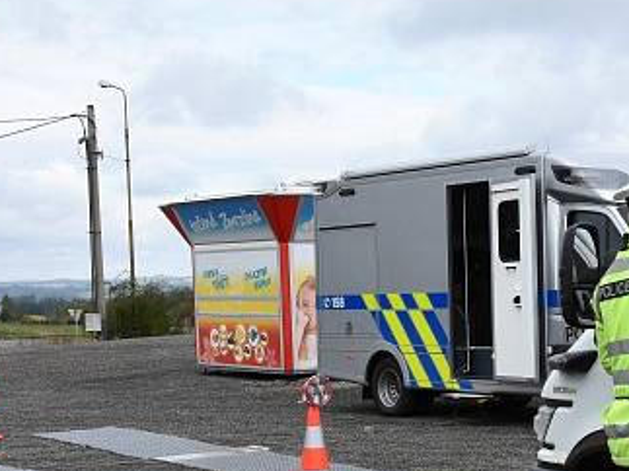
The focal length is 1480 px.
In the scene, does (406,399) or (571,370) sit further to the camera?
(406,399)

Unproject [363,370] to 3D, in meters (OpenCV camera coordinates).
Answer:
(0.55, 1.52, 16.65)

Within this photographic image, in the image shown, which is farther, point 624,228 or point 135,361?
point 135,361

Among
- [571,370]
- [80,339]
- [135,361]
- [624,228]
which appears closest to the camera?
[571,370]

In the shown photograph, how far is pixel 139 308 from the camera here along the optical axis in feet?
133

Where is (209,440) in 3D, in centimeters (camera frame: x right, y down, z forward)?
(-99, 195, 1421)

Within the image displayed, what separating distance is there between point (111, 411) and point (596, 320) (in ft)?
42.3

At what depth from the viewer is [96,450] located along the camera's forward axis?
1373 cm

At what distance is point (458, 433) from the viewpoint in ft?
47.3

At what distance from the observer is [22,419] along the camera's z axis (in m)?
17.1

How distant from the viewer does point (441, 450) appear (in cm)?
1296

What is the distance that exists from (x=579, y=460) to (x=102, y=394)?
1526 centimetres

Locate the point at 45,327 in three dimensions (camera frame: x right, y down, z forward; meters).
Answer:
(-10.90, 3.78, 61.55)

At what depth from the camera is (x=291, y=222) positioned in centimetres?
2161

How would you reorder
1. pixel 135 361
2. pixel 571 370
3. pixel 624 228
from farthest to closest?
1. pixel 135 361
2. pixel 624 228
3. pixel 571 370

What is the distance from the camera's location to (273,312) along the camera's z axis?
22008 millimetres

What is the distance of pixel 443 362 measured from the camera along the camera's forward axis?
50.6 ft

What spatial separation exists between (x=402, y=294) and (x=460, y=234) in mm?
1036

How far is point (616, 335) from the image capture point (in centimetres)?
517

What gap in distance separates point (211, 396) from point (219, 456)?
681cm

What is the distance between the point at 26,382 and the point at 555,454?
18.4m

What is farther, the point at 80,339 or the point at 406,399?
the point at 80,339

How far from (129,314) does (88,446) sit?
26.7 metres
